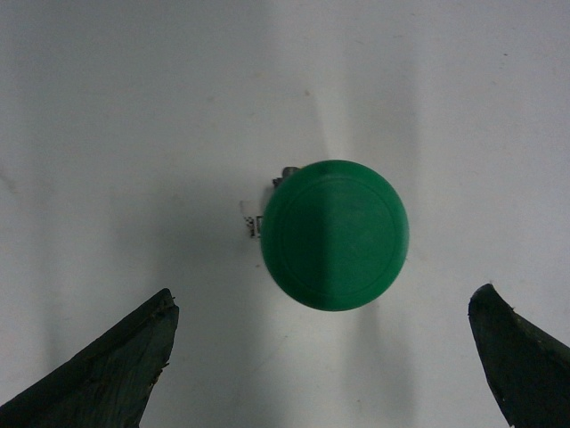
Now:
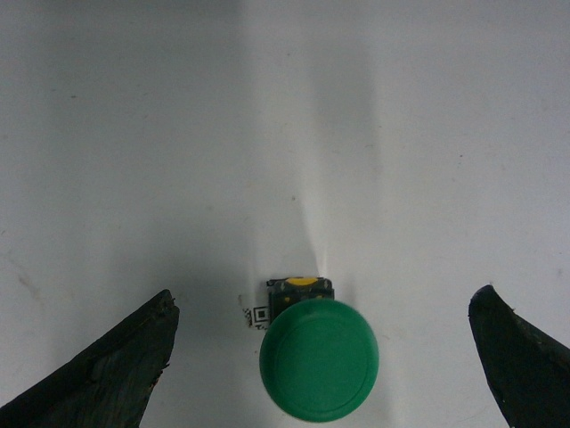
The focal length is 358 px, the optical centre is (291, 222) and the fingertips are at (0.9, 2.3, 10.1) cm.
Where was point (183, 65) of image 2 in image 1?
out of view
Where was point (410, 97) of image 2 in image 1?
out of view
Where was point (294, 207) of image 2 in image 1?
[307, 103]
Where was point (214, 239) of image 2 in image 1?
[214, 136]
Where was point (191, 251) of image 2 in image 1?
[187, 148]
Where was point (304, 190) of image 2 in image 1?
[319, 84]
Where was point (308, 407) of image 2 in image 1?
[319, 286]
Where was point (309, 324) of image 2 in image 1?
[325, 184]
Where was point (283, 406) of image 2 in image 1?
[287, 285]
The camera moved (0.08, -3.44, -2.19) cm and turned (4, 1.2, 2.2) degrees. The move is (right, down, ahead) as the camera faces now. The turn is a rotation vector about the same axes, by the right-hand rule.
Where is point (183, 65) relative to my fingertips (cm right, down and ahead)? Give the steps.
Same point in image 1: out of view, so can't triangulate
Depth by eye: about 18.3 cm
Right of the camera = (x - centre x) * depth / focal length = (183 - 291) * 18.3 / 358 = -5.5 cm
Down from the camera = (y - centre y) * depth / focal length = (65 - 222) * 18.3 / 358 = -8.0 cm
Offset = (right, down, depth) - fingertips = (-5.5, -8.0, 18.3) - (0.9, 2.3, 10.1) = (-6.4, -10.3, 8.2) cm
Between the fingers? no
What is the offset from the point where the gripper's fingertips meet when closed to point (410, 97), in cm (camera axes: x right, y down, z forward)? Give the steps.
Same point in image 1: out of view, so can't triangulate
Depth by eye: about 19.6 cm
Right of the camera = (x - centre x) * depth / focal length = (410 - 291) * 19.6 / 358 = 6.5 cm
Down from the camera = (y - centre y) * depth / focal length = (97 - 222) * 19.6 / 358 = -6.8 cm
Offset = (right, down, depth) - fingertips = (6.5, -6.8, 19.6) - (0.9, 2.3, 10.1) = (5.6, -9.1, 9.5) cm
Between the fingers? no
